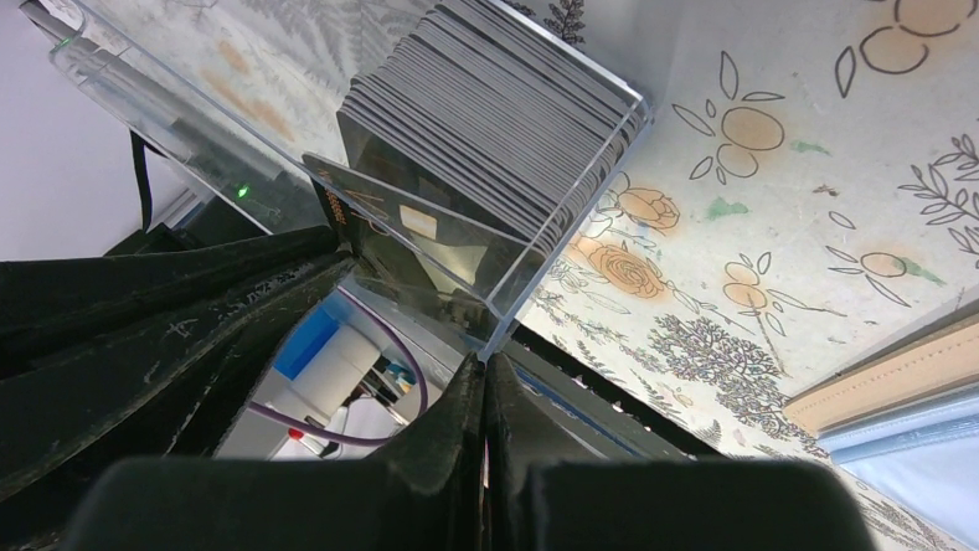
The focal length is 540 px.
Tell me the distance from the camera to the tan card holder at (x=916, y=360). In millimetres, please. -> 126 millimetres
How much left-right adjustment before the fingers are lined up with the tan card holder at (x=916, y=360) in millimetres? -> 102 millimetres to the right
